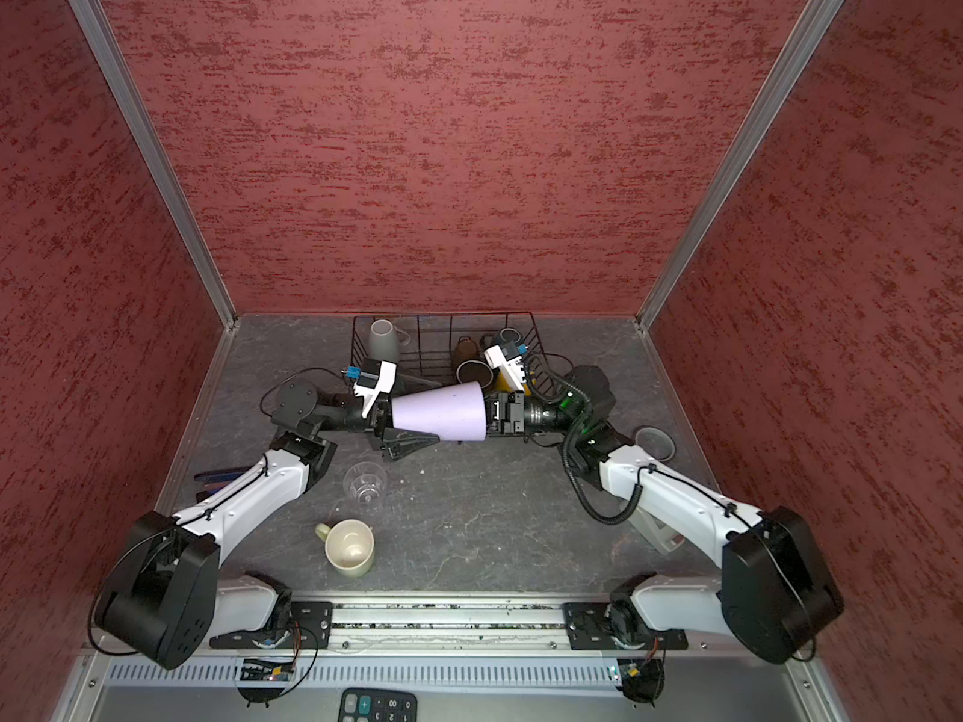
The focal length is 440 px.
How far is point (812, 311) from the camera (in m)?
0.76
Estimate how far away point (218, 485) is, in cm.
89.0
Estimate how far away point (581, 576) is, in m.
0.81
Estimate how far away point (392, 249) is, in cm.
109.7
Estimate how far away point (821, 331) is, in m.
0.73
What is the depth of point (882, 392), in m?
0.64
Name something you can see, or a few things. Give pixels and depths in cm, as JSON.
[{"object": "olive green glass cup", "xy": [466, 348], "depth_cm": 104.0}, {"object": "aluminium rail frame", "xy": [496, 641], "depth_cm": 74.1}, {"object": "clear glass cup", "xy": [367, 479], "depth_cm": 88.0}]
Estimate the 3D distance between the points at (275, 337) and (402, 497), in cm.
57.6
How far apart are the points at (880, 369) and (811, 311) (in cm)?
15.2
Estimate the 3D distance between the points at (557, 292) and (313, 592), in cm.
93.8
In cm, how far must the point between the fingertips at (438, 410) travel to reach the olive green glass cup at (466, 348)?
41.7
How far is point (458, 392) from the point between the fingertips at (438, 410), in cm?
4.4
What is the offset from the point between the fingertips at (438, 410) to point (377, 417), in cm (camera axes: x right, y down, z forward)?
-8.8, 0.7, -2.1
